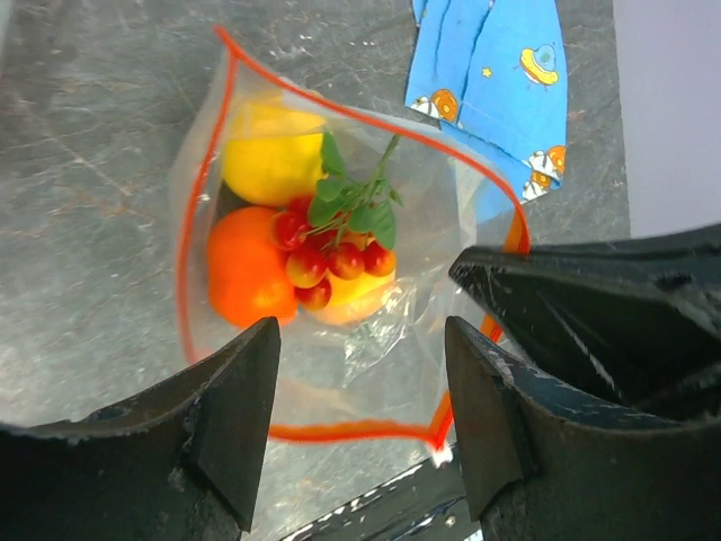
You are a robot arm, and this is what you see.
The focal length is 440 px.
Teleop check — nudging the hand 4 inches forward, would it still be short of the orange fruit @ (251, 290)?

No

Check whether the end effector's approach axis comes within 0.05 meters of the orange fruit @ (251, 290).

No

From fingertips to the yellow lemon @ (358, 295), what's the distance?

15.8 centimeters

